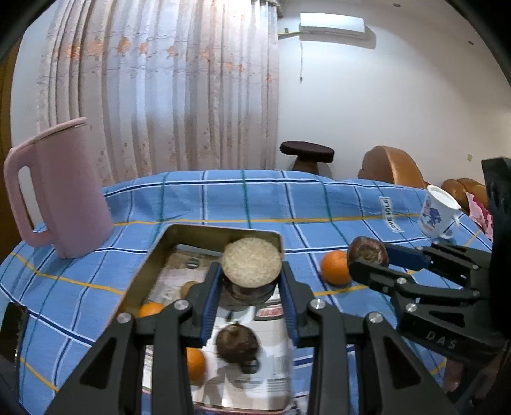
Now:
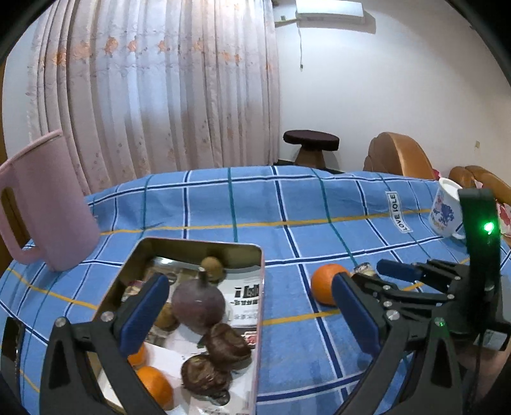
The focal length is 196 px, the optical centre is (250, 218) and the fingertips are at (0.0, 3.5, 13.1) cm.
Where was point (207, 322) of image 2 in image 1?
[239, 295]
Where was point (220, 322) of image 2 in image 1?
[250, 298]
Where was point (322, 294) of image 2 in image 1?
[331, 274]
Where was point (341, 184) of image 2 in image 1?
[341, 189]
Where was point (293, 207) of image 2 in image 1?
[300, 206]
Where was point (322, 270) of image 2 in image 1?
[330, 255]
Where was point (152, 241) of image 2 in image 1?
[178, 229]
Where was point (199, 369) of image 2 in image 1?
[235, 335]
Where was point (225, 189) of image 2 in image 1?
[240, 188]
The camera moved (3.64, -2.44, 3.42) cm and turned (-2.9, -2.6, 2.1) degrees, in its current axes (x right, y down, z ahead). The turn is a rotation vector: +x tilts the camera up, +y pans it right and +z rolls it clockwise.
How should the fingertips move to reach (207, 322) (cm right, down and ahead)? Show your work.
In image 1: (239, 295)
Lens distortion: too large to triangulate
Depth ≈ 14.7 cm
Right of the camera ≈ -3.6 cm
Down from the camera ≈ 8.8 cm
From the fingertips = (right, down, depth) - fingertips = (-3.6, 8.8, 14.7) - (0.0, 3.5, 13.1) = (-3.6, 5.3, 1.6) cm
Between the fingers? no
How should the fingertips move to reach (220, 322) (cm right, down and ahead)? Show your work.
In image 1: (250, 298)
Lens distortion: large, but it has little effect on this depth
Without the rotation = (250, 298) rotated by (2.9, 2.6, -2.1) degrees = (262, 287)
Disparity in x = 262 - 220 = 42 px
Pixels from centre = 262 - 250 = 12 px
Depth = (focal length · move right - pixels from centre · move ahead) / disparity = (196 · 3.64 - 12 · 3.42) / 42 = (713.44 - 41.04) / 42 = 672.4 / 42 = 16.0 cm
Right of the camera ≈ -2.7 cm
Down from the camera ≈ 9.6 cm
From the fingertips = (right, down, depth) - fingertips = (-2.7, 9.6, 16.0) - (0.0, 3.5, 13.1) = (-2.7, 6.1, 2.9) cm
Between the fingers? no
